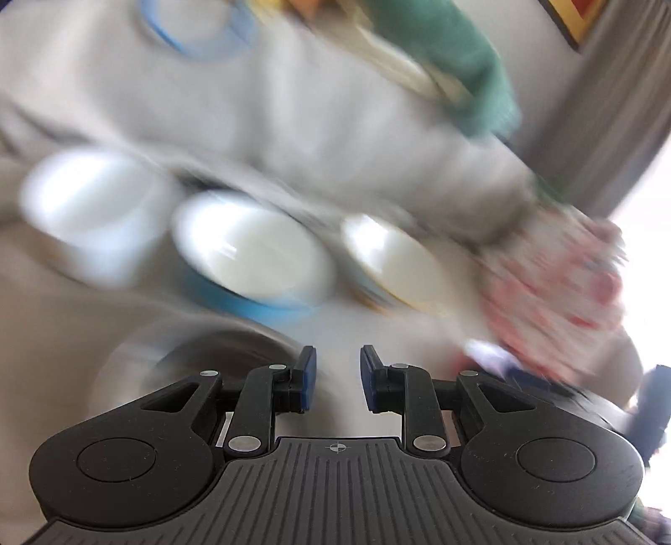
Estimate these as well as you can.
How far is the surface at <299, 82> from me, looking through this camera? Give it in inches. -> 15.4 in or so.
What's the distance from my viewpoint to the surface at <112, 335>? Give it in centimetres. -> That's 21.5 cm.
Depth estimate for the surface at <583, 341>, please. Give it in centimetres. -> Looks like 48.8 cm.
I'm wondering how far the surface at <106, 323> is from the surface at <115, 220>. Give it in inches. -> It comes to 3.7 in.
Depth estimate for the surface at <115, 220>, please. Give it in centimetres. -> 23.5 cm, roughly.
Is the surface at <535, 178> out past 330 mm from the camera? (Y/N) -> Y.
